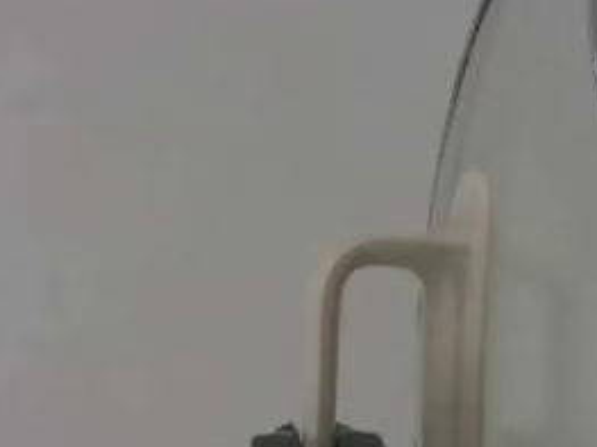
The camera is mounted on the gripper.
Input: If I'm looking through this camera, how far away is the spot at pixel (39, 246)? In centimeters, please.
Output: Around 56.5 centimeters
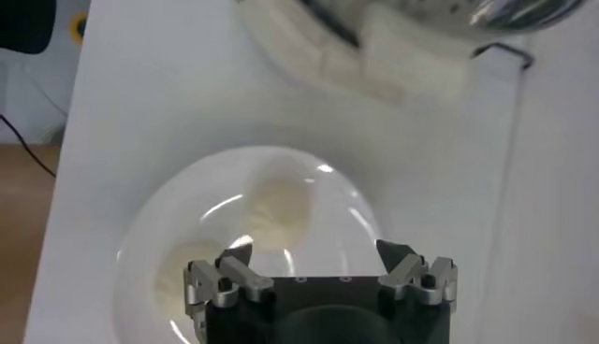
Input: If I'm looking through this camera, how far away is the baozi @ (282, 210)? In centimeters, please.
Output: Around 37.4 centimeters
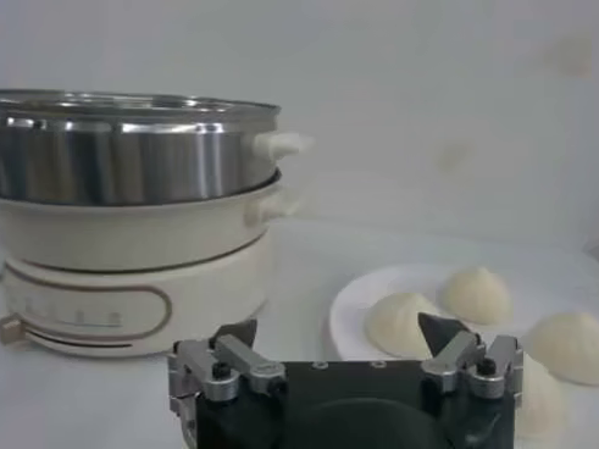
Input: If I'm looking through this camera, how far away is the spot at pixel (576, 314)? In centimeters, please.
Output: Around 37.6 centimeters
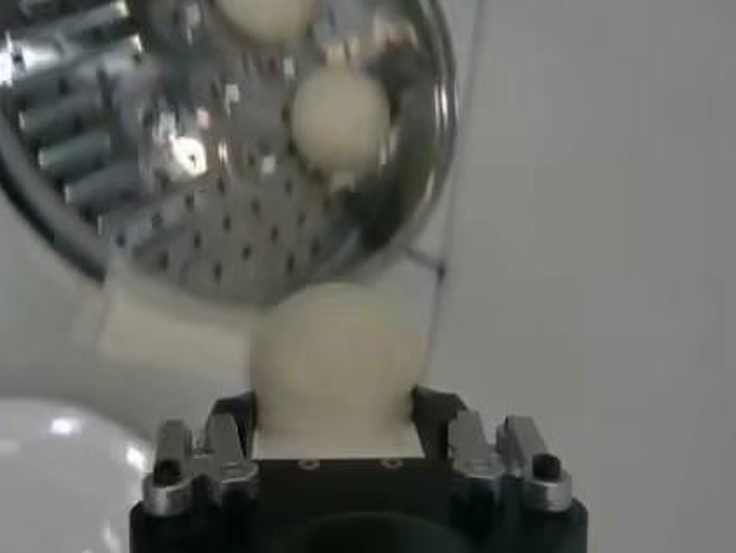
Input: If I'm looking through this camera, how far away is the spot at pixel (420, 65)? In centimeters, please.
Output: Around 39.9 centimeters
